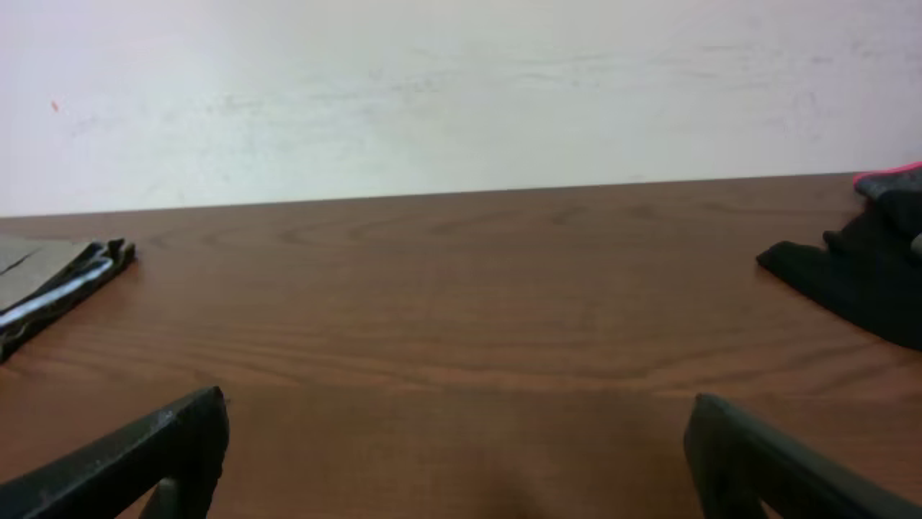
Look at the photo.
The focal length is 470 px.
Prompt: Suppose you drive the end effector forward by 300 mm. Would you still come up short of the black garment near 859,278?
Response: nope

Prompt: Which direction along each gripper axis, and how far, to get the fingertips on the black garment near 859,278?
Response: 31.0 cm right; 9.3 cm down; 25.0 cm forward

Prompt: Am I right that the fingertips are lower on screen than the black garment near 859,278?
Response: yep

